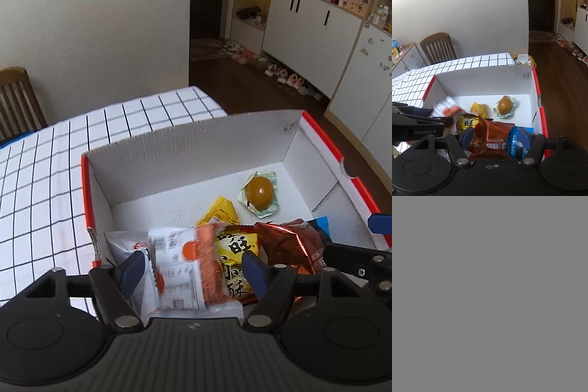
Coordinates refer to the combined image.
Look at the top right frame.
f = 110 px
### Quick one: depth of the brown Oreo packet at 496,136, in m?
0.192

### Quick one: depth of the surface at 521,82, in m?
0.292

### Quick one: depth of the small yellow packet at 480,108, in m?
0.275

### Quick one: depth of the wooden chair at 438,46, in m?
1.062

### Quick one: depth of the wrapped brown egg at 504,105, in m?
0.285

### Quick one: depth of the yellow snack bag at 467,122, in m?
0.236

